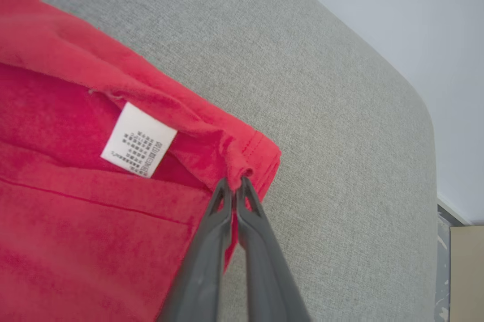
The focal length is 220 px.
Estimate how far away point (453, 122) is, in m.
0.545
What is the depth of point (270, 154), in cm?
15.1
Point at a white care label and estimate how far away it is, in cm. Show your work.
Pixel: (138, 141)
Edges: (113, 129), (163, 155)
Apparent size = sqrt((163 - 113)^2 + (155 - 129)^2) = 56 px
Real size ≈ 2.8 cm
Depth = focal length * real size / apparent size = 220 * 2.8 / 56 = 11.0 cm
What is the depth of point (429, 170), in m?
0.289
